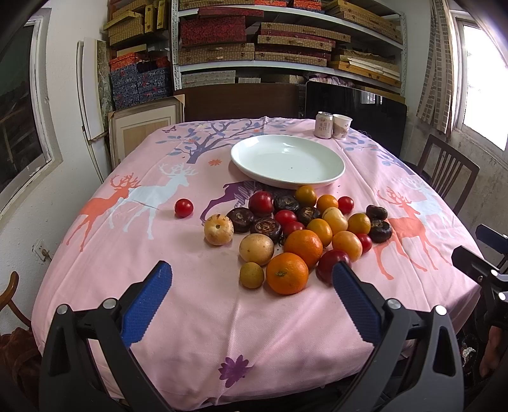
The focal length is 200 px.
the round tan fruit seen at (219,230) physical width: 4 centimetres
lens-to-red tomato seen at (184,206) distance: 29 centimetres
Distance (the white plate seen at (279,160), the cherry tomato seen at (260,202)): 20 centimetres
